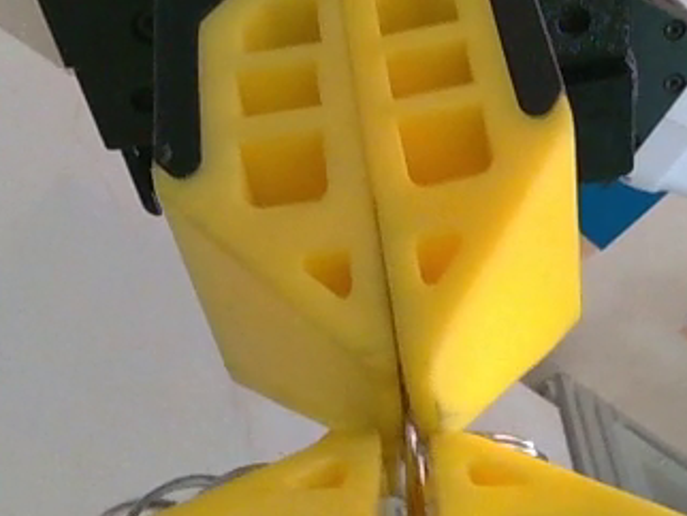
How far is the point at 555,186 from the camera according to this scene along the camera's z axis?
95 millimetres

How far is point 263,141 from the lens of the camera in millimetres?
99

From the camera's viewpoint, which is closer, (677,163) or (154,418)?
(677,163)

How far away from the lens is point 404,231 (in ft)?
0.30

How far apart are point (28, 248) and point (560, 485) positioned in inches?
17.64

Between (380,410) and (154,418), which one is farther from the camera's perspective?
(154,418)

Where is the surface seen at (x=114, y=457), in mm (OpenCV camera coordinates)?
(-111, 96, 430)

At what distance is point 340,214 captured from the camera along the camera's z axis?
0.307 feet

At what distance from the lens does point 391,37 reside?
10.4 centimetres

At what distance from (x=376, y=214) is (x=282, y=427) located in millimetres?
444

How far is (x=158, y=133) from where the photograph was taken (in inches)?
4.05

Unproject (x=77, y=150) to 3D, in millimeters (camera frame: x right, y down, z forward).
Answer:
(-176, -72, 565)

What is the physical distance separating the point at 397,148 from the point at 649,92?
0.530 feet

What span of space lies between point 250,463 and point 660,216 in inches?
17.77

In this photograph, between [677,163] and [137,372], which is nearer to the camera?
[677,163]

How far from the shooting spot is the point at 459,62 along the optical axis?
10.3cm

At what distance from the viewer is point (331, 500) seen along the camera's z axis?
0.08 m
